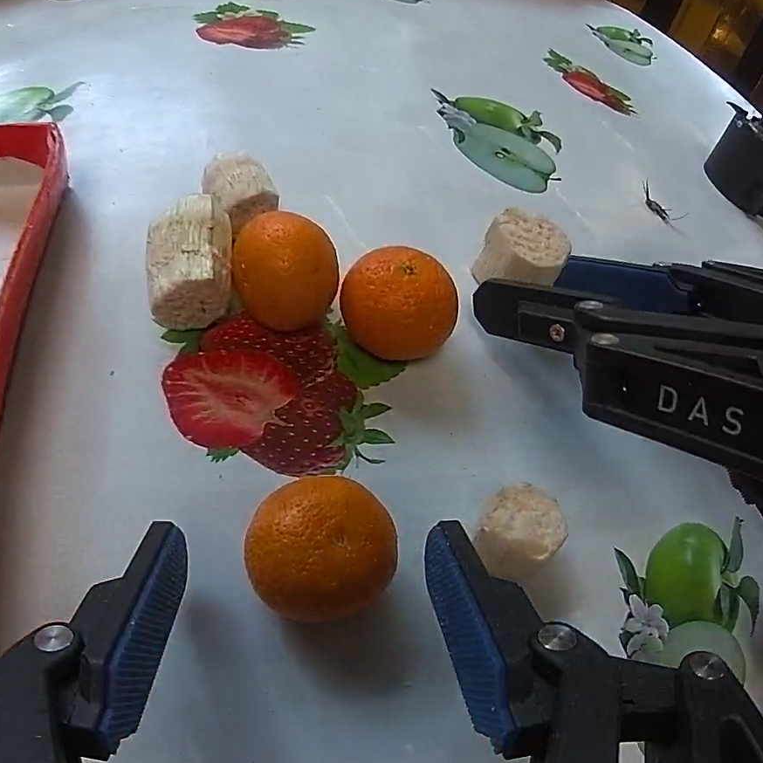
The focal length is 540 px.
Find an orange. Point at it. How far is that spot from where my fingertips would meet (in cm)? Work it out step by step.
Where the fingertips would meet: pixel (302, 534), depth ~ 13.1 cm
Orange: pixel (319, 544), depth ~ 10.9 cm
Forward = object depth - fingertip depth = 10.9 - 13.1 = -2.2 cm
Right of the fingertips ~ 0.4 cm
Down from the fingertips ~ -0.3 cm
Distance = sqrt(forward**2 + right**2 + down**2) = sqrt((-2.2)**2 + 0.4**2 + (-0.3)**2) = 2.3 cm
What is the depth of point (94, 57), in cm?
25.4
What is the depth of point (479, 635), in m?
0.079
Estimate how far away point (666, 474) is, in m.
0.162
